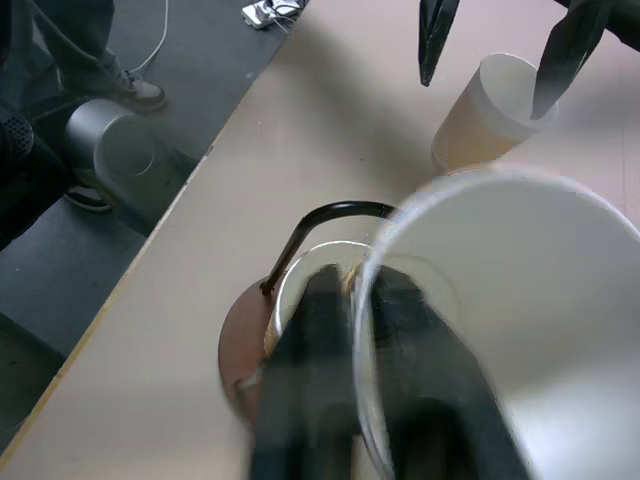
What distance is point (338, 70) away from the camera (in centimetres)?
36.9

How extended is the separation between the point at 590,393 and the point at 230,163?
0.842 feet

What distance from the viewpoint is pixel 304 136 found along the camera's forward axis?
1.067ft

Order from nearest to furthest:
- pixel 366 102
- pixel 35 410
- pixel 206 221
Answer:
pixel 35 410, pixel 206 221, pixel 366 102

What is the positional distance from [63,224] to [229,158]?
32.79 inches

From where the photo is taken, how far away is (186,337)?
240 mm

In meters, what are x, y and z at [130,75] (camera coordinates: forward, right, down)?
(1.052, -0.496, -0.442)

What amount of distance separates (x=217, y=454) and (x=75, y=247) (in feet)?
2.88

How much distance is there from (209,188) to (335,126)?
124 mm

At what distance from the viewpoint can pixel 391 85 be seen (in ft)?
1.25

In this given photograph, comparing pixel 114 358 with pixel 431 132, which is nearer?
pixel 114 358

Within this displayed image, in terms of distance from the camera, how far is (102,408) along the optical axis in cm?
21.6

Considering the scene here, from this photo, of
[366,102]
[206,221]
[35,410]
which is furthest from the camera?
[366,102]

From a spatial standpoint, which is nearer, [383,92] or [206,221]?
[206,221]

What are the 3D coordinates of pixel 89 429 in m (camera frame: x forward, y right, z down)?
(0.211, -0.122, 0.103)

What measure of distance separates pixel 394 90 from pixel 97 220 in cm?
84.9

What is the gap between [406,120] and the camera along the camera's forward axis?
366 millimetres

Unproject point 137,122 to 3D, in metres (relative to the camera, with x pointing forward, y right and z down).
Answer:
(0.378, -0.171, -0.113)

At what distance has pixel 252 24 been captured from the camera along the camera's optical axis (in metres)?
1.31

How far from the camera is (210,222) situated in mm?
274

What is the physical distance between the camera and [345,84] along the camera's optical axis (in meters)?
0.36

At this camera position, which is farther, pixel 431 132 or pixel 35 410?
pixel 431 132

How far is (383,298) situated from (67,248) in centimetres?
103.3
